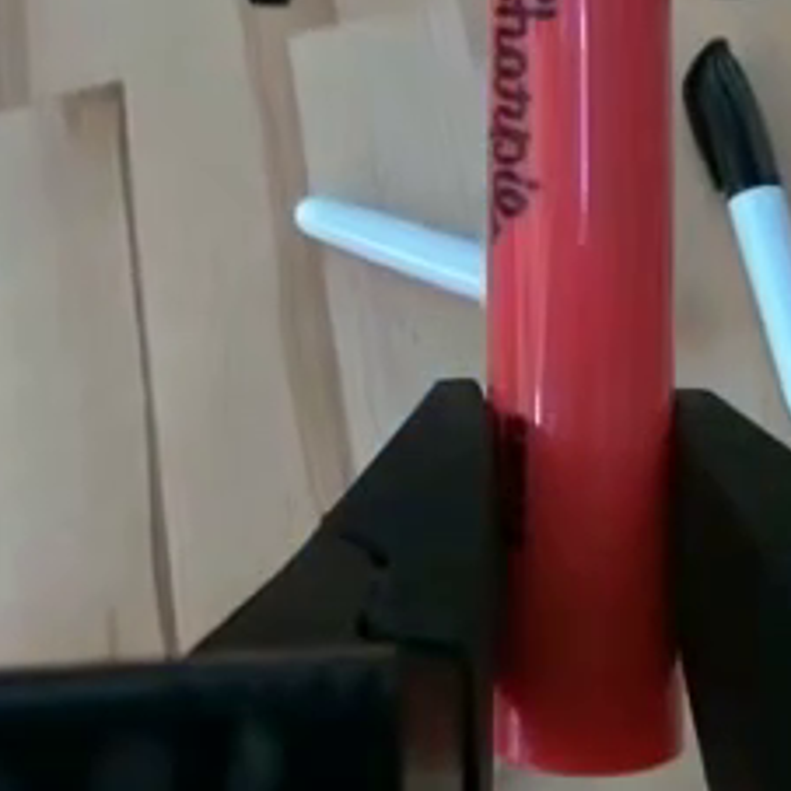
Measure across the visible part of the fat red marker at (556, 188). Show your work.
Real span: about 1.6 cm
Edge pixels: (492, 189), (671, 187)
Span in the image = sqrt((671 - 492)^2 + (189 - 187)^2) = 179 px
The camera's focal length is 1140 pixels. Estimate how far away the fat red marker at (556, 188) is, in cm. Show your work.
Distance = focal length * real span / span in the image = 1140 * 1.6 / 179 = 10.2 cm
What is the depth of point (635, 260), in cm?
9.8
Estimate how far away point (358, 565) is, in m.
0.070
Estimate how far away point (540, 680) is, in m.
0.093
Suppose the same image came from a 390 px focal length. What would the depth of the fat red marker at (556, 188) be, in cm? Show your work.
Distance = focal length * real span / span in the image = 390 * 1.6 / 179 = 3.5 cm
